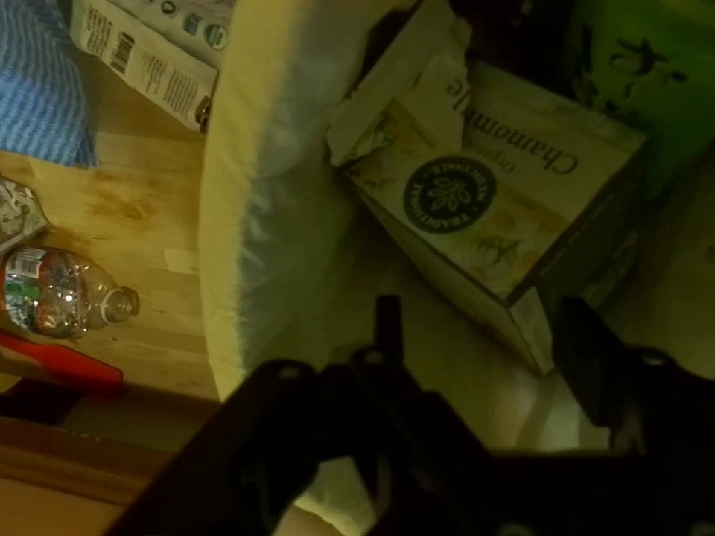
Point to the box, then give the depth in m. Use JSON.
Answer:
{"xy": [492, 186], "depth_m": 0.168}

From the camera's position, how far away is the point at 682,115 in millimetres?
150

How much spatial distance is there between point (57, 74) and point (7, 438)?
25.6 cm

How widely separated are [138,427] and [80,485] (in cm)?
19.2

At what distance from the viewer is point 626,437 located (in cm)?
10.6

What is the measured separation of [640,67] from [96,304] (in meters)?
0.43

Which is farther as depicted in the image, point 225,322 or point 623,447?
point 225,322

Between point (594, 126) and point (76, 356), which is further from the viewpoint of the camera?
point (76, 356)

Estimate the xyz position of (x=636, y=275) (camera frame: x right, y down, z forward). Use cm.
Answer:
(11.1, 0.3, 21.4)

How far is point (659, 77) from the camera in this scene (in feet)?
0.47

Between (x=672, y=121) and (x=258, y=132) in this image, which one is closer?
(x=258, y=132)

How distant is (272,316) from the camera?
17.9 centimetres

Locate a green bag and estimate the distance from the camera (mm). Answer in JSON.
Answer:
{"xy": [701, 82], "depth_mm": 136}

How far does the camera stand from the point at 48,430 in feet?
1.32

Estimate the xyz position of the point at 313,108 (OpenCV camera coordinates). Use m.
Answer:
(-0.011, -0.038, 0.131)

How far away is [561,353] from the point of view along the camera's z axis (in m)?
0.16

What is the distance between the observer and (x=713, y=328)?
17.4 cm

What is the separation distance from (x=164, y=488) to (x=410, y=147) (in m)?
0.13

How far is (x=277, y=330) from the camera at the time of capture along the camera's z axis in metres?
0.19
